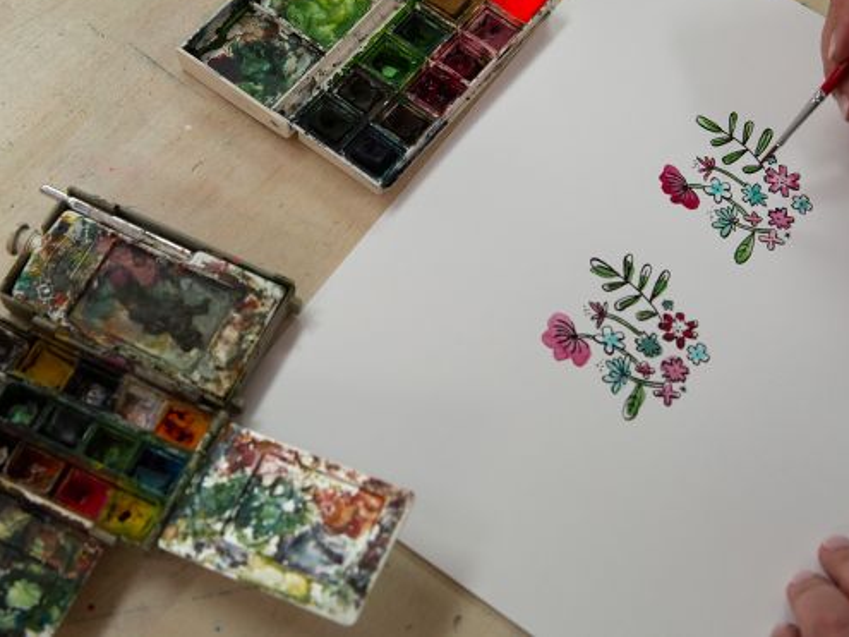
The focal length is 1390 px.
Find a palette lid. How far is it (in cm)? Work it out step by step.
Location: (148, 296)
Edge pixels: (14, 248), (268, 344)
Size in pixels = √((268 - 14)² + (344 - 248)²) = 272 px
Real size ≈ 10.2 cm
Distance from the camera = focal length · real size / size in pixels = 1390 · 10.2 / 272 = 52.1 cm
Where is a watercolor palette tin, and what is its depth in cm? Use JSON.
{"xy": [369, 33], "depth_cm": 59.9}
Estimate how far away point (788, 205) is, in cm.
59.4
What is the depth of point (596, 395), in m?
0.555
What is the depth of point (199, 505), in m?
0.506
